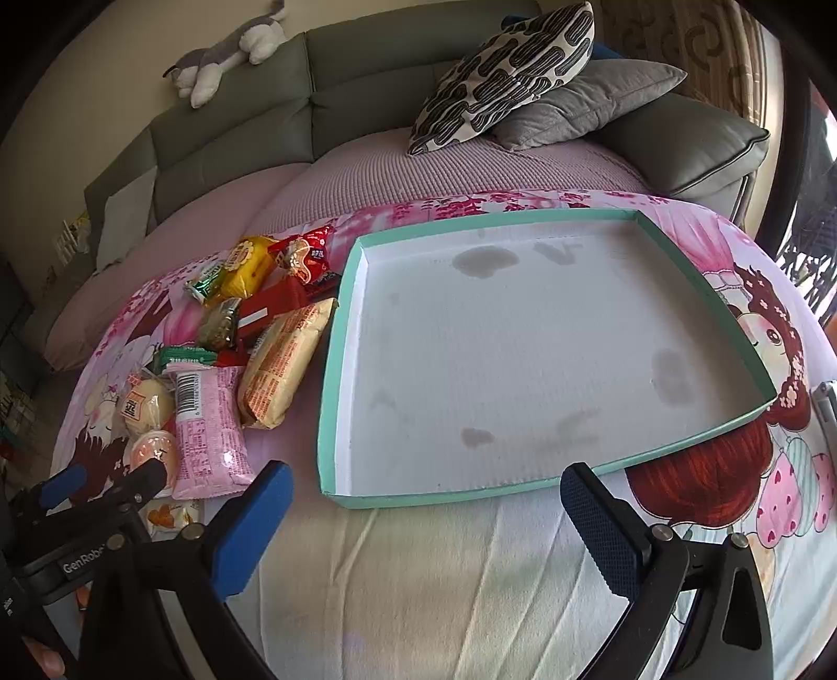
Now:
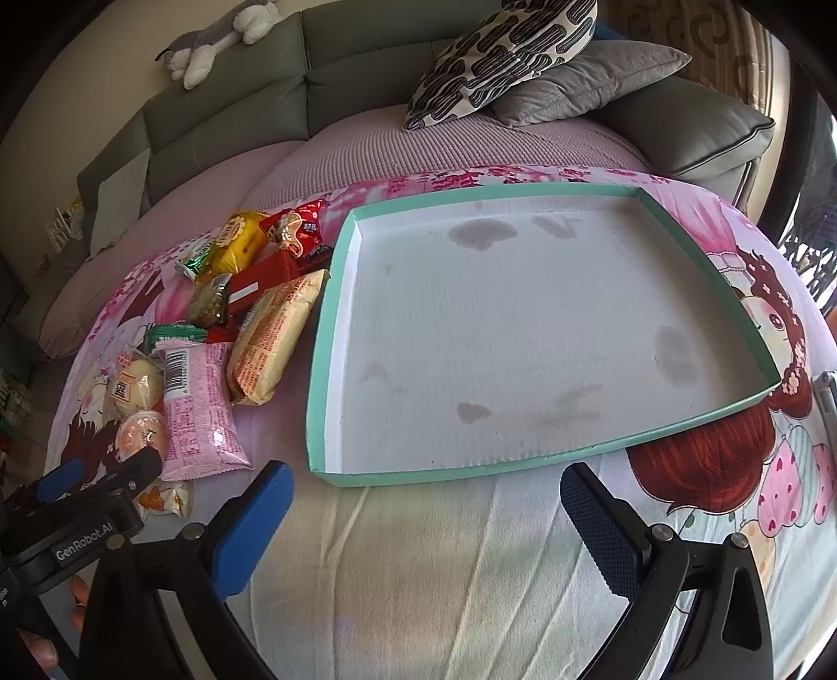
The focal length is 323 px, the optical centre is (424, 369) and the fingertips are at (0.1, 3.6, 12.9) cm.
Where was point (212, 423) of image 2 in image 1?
[224, 445]
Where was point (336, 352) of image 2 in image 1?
[345, 380]
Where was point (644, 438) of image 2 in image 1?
[642, 458]
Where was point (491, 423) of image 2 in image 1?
[494, 449]
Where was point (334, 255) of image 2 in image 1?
[342, 283]
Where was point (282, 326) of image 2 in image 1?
[293, 353]
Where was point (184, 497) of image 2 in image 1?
[194, 515]
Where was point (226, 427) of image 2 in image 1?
[237, 449]
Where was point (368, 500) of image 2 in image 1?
[376, 522]
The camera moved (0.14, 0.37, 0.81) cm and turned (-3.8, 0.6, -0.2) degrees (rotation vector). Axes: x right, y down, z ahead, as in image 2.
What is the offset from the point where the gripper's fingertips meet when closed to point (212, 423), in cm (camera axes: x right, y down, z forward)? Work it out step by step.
Same point in image 1: (224, 445)
Lens distortion: too large to triangulate
Estimated depth ≈ 16.4 cm
Right of the camera ≈ -12.9 cm
Down from the camera ≈ 3.3 cm
From the fingertips = (right, down, depth) − fingertips = (-12.9, 3.3, 16.4) − (0.1, 3.6, 12.9) = (-13.0, -0.3, 3.5) cm
Between the fingers? no
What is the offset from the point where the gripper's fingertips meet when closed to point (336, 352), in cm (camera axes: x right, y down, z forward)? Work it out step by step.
Same point in image 1: (345, 380)
Lens distortion: small
With the camera's turn undone = (345, 380) rotated by (3.8, -0.6, 0.2) degrees = (341, 358)
Disparity in y = 358 − 352 = 6 px, too small to triangulate
Estimated depth ≈ 20.1 cm
Right of the camera = (x − centre x) × depth ÷ focal length = (336 − 424) × 20.1 ÷ 323 = -5.5 cm
Down from the camera = (y − centre y) × depth ÷ focal length = (352 − 369) × 20.1 ÷ 323 = -1.1 cm
From the fingertips = (right, down, depth) − fingertips = (-5.5, -1.1, 20.1) − (0.1, 3.6, 12.9) = (-5.6, -4.7, 7.2) cm
Between the fingers? no
